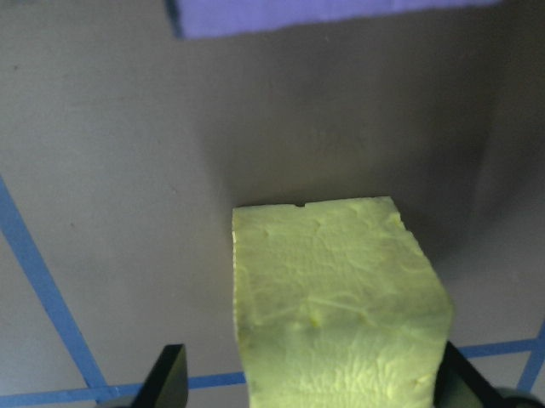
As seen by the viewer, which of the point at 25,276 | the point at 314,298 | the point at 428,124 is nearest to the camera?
the point at 314,298

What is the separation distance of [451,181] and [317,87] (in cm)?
6.7

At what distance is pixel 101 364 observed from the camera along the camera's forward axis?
199 mm

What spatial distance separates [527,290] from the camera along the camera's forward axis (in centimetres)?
18.9

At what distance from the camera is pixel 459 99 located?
0.449 ft

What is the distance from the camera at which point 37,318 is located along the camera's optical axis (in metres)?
0.18

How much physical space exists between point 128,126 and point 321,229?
7.6 cm

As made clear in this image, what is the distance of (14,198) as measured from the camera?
0.15 metres

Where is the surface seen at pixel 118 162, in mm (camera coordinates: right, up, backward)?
(-57, 15, -142)

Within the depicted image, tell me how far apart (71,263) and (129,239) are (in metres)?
0.03

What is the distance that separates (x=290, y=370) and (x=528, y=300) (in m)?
0.14

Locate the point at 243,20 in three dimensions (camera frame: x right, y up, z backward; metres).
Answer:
(-0.010, 0.056, -0.120)

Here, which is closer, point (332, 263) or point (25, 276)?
point (332, 263)

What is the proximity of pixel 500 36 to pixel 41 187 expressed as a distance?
0.17 m

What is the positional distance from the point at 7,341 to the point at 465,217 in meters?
0.22

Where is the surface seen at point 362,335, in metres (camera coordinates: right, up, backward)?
(0.023, -0.036, -0.107)

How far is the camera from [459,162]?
150 millimetres

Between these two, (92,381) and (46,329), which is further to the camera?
(92,381)

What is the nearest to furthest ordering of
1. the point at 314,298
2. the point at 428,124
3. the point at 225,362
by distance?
the point at 314,298
the point at 428,124
the point at 225,362

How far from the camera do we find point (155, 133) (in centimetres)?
13.7

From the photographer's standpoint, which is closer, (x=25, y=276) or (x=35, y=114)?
(x=35, y=114)

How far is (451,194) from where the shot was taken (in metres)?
0.16

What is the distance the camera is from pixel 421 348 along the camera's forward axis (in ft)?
0.36
